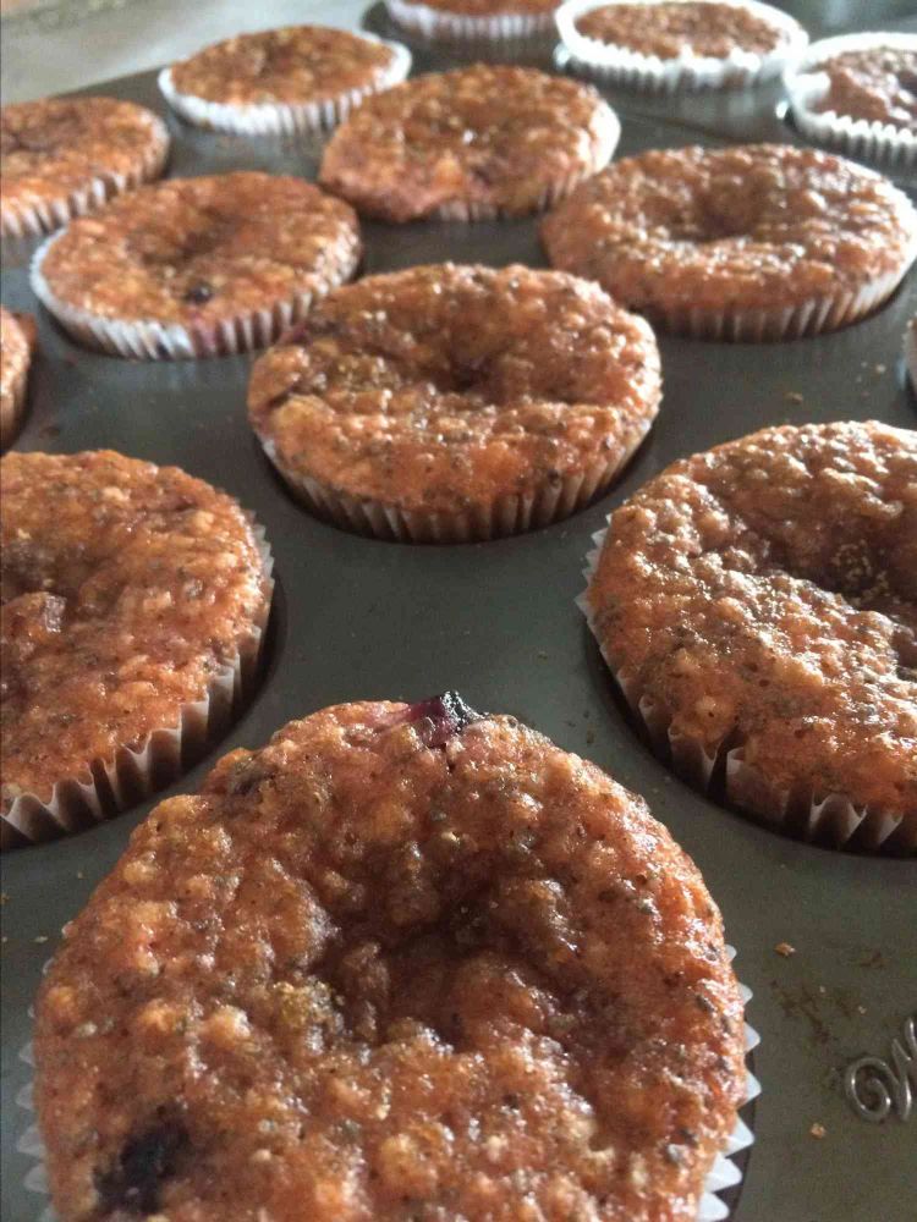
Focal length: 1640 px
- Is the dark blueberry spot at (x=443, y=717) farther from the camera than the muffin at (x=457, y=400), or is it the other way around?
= muffin
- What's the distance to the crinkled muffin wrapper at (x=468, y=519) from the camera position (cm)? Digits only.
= 26.8
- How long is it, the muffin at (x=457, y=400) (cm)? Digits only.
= 6.9
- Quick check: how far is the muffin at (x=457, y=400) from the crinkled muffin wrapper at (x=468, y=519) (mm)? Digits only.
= 23
